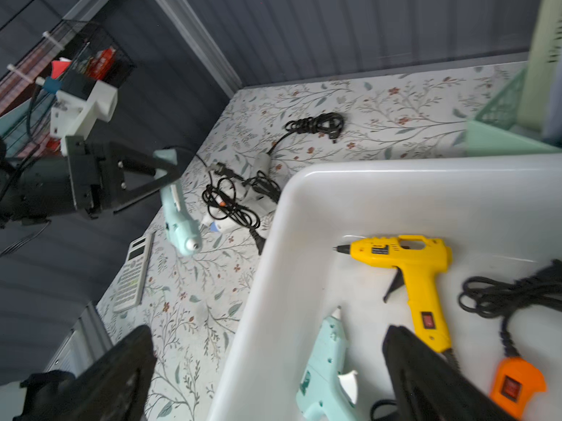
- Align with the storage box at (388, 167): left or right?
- right
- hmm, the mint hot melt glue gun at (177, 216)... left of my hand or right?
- left
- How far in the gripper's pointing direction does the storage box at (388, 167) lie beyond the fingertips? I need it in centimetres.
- about 17.2 centimetres
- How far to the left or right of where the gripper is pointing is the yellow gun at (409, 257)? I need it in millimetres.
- 155 millimetres to the right
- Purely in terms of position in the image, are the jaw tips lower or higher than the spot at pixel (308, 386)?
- higher
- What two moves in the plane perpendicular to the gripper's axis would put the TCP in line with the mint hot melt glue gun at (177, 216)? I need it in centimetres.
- 11.2 centimetres to the left, then 5.2 centimetres down
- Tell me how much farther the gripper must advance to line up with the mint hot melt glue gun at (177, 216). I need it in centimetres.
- about 17.9 centimetres
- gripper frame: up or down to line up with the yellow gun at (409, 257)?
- down
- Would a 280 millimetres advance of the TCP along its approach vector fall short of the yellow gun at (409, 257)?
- no
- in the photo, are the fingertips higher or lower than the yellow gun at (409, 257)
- lower
